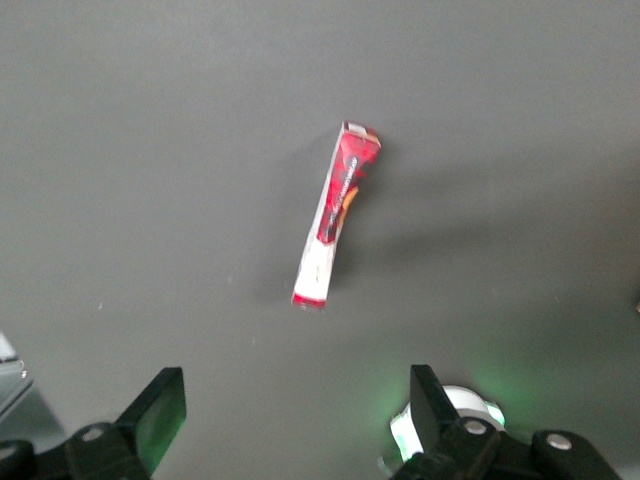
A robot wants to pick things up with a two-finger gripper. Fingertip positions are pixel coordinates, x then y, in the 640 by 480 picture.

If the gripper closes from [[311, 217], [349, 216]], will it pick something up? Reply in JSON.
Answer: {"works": true}

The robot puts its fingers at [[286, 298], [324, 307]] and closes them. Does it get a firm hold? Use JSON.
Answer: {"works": false, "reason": "slips"}

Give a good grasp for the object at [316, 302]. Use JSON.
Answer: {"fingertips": [[310, 216], [349, 228]]}

